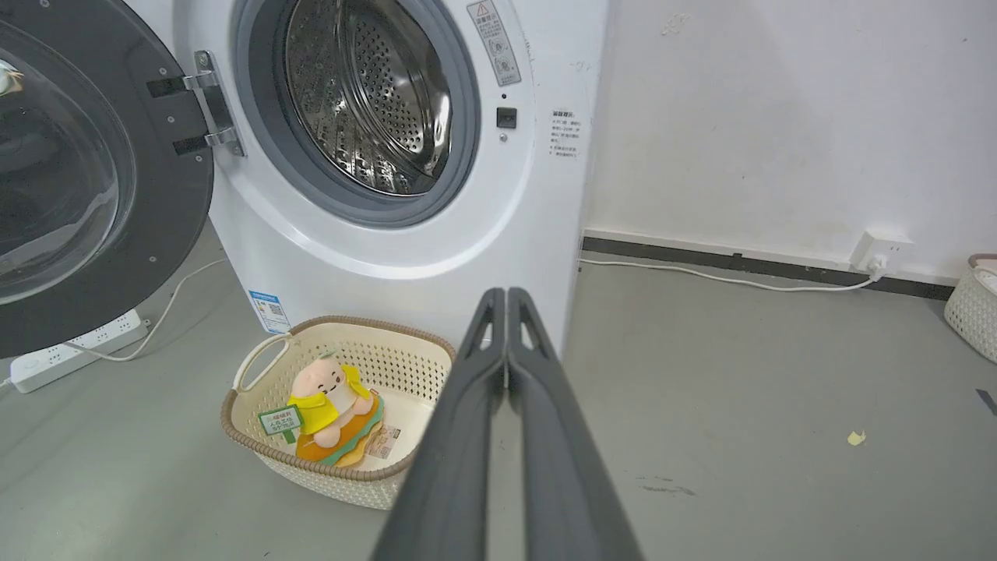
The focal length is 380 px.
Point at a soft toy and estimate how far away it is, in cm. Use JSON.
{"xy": [340, 407], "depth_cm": 55.0}
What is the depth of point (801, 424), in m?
0.638
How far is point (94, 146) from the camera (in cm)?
41.8
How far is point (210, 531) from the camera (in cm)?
51.5
